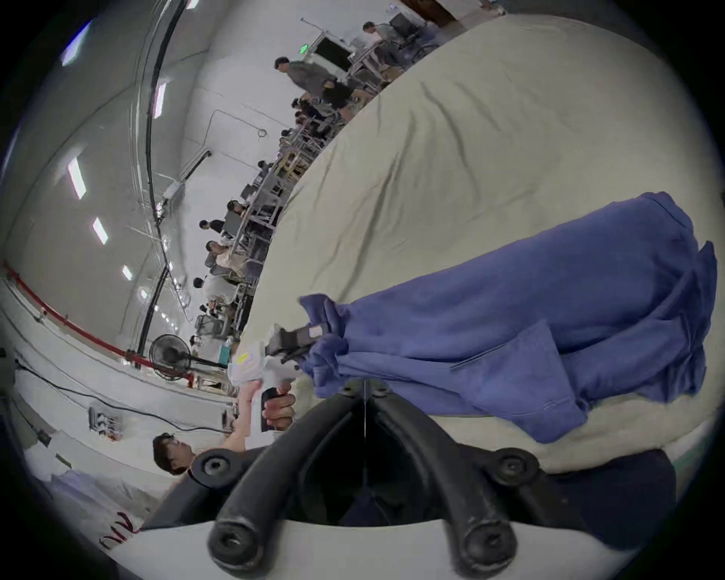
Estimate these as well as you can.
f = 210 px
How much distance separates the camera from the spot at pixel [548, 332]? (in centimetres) 12.9 cm
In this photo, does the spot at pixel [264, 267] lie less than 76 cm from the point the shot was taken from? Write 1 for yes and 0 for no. 0
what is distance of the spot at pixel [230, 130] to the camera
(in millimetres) 5515 mm
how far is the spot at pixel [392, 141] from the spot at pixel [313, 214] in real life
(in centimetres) 39.7 cm
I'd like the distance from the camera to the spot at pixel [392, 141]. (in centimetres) 47.3 cm
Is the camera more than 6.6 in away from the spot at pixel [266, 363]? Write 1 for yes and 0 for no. 1
